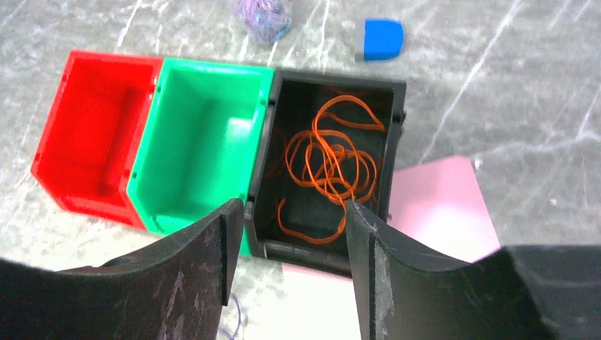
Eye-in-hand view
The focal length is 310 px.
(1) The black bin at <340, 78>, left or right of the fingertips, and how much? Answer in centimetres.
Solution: For the black bin at <340, 78>: 3.6cm to the right.
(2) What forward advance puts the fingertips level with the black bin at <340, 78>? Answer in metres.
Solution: 0.157m.
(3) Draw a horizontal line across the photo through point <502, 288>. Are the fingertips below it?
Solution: No.
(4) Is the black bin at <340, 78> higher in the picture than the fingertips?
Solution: Yes.
